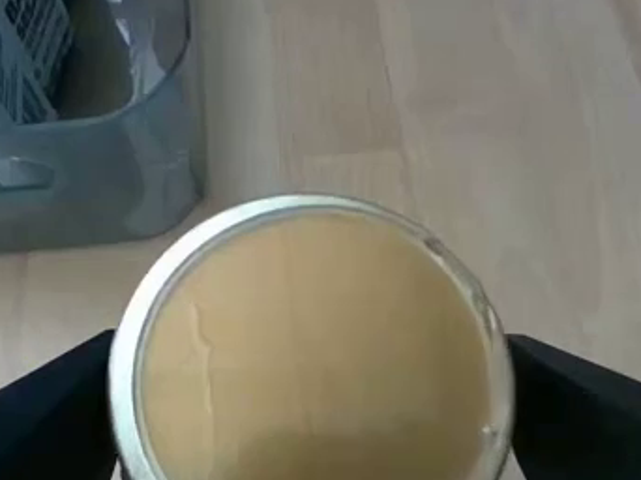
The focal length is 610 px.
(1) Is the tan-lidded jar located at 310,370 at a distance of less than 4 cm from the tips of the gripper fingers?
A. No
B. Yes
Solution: B
